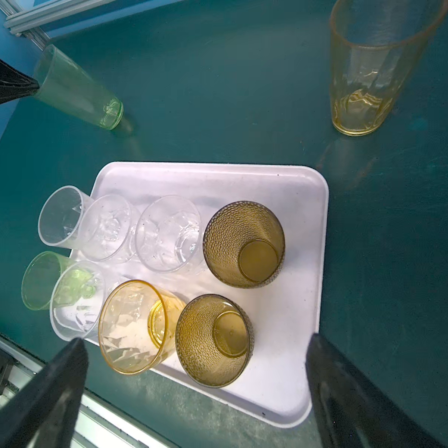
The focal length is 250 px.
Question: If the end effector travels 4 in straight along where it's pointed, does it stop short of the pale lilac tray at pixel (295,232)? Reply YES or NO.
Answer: YES

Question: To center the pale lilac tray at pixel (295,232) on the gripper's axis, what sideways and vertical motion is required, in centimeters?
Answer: It's 13.0 cm right and 7.2 cm down.

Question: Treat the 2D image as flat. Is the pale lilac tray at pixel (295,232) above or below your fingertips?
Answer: In the 2D image, the pale lilac tray at pixel (295,232) is above the fingertips.

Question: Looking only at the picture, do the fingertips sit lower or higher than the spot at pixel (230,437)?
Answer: In the picture, the fingertips appear higher than the spot at pixel (230,437).

